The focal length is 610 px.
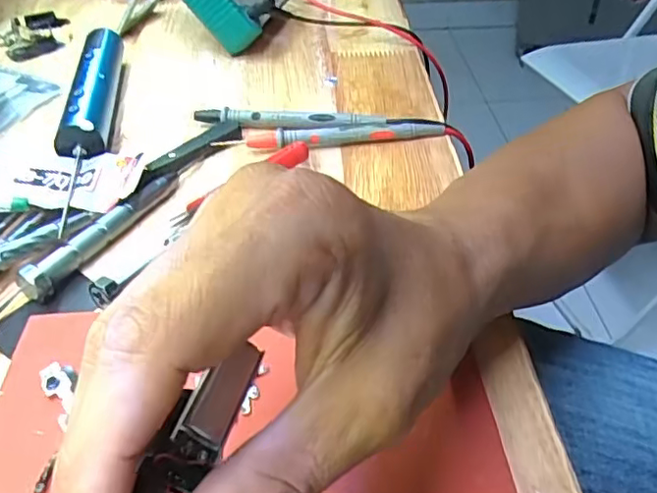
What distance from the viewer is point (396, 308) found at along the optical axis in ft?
0.49

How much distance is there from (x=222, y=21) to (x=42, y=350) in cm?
30.8

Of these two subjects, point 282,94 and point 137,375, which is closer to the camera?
point 137,375

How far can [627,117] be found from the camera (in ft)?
1.08

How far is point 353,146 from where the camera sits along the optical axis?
0.39 metres

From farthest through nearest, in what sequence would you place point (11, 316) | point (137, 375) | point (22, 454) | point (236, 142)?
point (236, 142)
point (11, 316)
point (22, 454)
point (137, 375)

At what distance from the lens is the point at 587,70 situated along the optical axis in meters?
1.26

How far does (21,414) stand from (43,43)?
389mm

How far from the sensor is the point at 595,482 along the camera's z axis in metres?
0.32

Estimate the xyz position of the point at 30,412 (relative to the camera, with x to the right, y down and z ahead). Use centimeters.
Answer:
(-11.5, 6.4, 23.8)

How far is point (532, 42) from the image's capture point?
2.08 metres

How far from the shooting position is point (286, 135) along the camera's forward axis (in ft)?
1.24

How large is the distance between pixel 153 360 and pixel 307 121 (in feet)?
0.99

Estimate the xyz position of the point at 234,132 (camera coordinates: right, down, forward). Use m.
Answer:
(-0.060, -0.073, 0.385)

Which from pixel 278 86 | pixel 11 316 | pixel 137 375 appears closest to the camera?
pixel 137 375

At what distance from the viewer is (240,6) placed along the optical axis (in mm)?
464

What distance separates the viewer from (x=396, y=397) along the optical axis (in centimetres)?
14.4

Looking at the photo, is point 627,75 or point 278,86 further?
point 627,75

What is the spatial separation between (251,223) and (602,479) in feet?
0.90

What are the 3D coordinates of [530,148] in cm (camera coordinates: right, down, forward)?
(10.1, -4.9, 30.5)

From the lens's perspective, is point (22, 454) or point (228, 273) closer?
point (228, 273)

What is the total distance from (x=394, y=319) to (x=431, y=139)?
0.867 feet

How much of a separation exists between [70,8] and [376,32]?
319 mm
